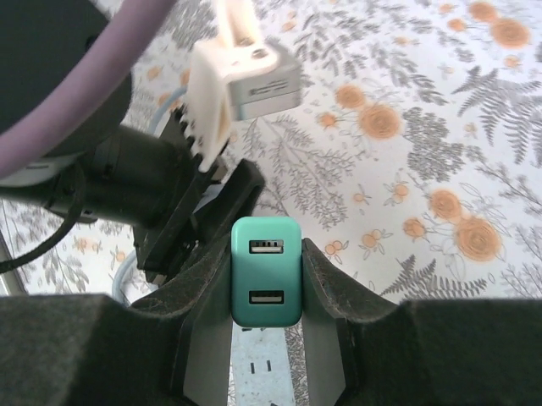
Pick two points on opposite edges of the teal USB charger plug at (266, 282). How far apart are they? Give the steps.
Real span ≈ 3.8 cm
Edge pixels: (266, 217), (266, 326)
Span in the image = 326 - 217 = 109 px
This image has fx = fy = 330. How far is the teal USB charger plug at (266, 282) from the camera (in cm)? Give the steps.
Distance = focal length · real span / span in the image = 330 · 3.8 / 109 = 11.5 cm
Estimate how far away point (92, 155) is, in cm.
16.7
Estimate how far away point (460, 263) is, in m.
0.299
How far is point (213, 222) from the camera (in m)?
0.194
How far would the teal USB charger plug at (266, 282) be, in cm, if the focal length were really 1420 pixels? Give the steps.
Distance = focal length · real span / span in the image = 1420 · 3.8 / 109 = 49.5 cm
